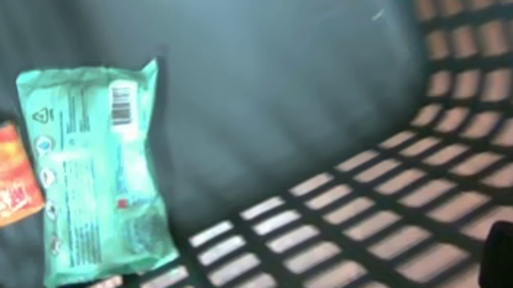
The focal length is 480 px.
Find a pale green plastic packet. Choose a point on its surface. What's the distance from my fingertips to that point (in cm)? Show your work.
Where the fingertips would meet: pixel (218, 248), depth ≈ 9.5 cm
Pale green plastic packet: pixel (85, 103), depth ≈ 28.4 cm
Forward = object depth − fingertip depth = 28.4 − 9.5 = 18.9 cm
Right of the fingertips ≈ -8.1 cm
Down from the fingertips ≈ -2.0 cm
Distance = √(forward² + right² + down²) = √(18.9² + (-8.1)² + (-2.0)²) = 20.7 cm
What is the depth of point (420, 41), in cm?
34.4
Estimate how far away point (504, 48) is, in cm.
28.1
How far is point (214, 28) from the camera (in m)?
0.32
